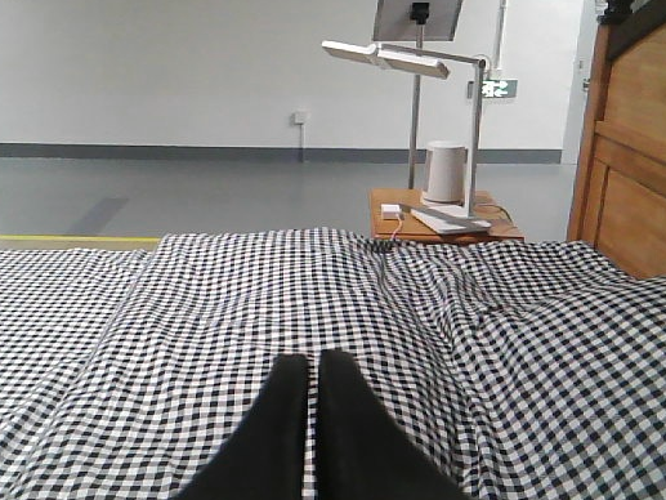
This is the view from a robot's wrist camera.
[request] In the actual world, the headboard @ (660, 144) is how far from the lamp @ (389, 57)?
[reply] ~0.607 metres
[request] what depth is the headboard @ (660, 144) at
[reply] ~1.189 metres
[request] camera to the table @ (415, 230) distance pls
[reply] ~1.698 metres
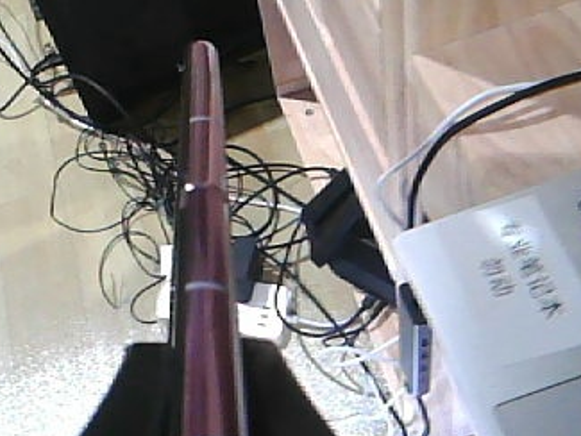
[request] In the actual world, pixel (567, 410) is how far from pixel (25, 372)?
[reply] ~1.055 metres
[request] what depth is pixel (288, 338) at
[reply] ~1.271 metres
[request] camera to pixel (446, 256) distance pls
[reply] ~0.437 metres
